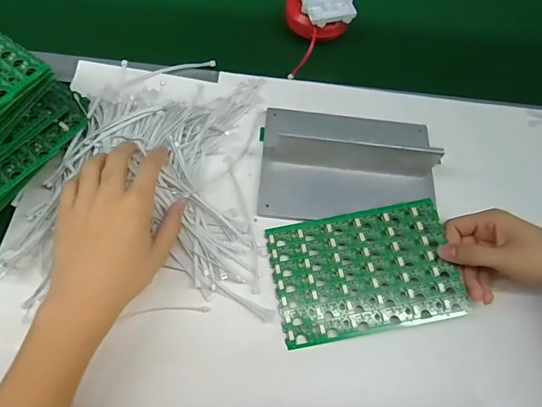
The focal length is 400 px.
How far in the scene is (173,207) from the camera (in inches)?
15.34

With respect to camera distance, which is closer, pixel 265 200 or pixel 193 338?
pixel 193 338

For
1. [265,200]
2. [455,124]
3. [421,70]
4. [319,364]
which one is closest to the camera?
[319,364]

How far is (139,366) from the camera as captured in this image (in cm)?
36.5

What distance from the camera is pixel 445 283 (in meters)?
0.41

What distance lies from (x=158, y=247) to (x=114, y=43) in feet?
2.64

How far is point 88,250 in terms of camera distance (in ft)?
1.03

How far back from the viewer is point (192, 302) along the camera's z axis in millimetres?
393

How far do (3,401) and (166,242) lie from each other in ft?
0.53

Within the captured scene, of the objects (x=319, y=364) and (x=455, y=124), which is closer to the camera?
(x=319, y=364)

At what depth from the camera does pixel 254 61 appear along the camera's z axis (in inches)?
38.11

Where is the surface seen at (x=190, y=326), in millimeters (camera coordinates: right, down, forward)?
(-78, 118, 388)

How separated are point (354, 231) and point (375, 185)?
6.2 cm

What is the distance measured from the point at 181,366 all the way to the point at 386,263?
0.22 metres

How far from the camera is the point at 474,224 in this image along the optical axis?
1.364ft

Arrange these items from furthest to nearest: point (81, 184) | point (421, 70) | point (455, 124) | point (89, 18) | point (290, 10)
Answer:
point (421, 70), point (89, 18), point (455, 124), point (290, 10), point (81, 184)

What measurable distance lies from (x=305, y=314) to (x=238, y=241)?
0.10 m

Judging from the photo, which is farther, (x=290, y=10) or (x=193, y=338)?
(x=290, y=10)

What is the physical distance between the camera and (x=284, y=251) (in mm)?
420

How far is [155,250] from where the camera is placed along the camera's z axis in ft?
1.15

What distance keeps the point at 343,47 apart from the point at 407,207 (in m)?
0.85

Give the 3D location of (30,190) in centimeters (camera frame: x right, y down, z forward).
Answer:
(-25.8, -1.4, 42.1)

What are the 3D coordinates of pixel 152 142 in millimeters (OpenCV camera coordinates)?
(-130, -67, 430)
